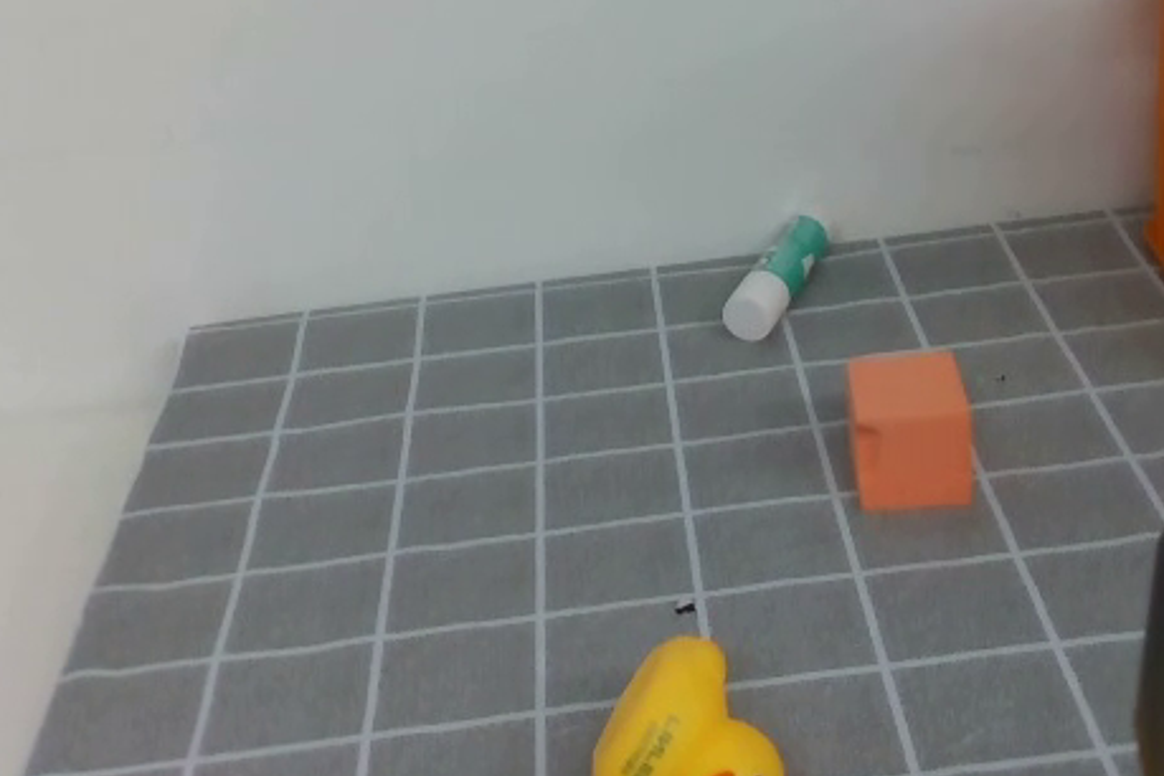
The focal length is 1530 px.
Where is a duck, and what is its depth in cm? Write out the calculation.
Position in the image: (673, 754)
Edge pixels: (602, 732), (762, 732)
Size in the image = 762 - 602 = 160 px
Physical size ≈ 4.1 cm
Distance from the camera = focal length × physical size / size in the image = 1530 × 4.1 / 160 = 39.2 cm
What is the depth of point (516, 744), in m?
0.43
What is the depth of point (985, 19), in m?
0.62
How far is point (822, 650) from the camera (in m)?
0.45
